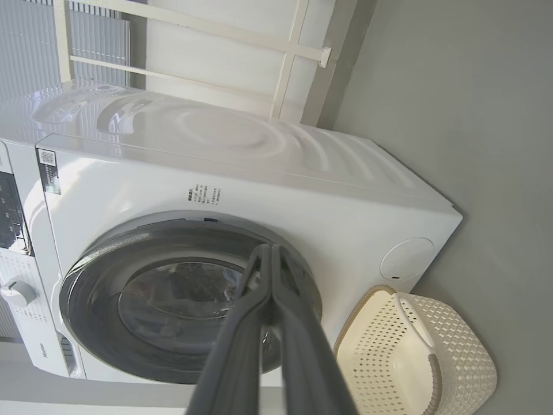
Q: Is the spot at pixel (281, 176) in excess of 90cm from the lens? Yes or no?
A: no
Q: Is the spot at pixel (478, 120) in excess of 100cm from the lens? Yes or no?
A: no
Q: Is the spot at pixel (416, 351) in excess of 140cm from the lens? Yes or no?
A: no
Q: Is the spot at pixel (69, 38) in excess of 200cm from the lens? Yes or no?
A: no
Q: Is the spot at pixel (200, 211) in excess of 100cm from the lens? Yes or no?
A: no
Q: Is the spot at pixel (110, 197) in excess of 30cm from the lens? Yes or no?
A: yes
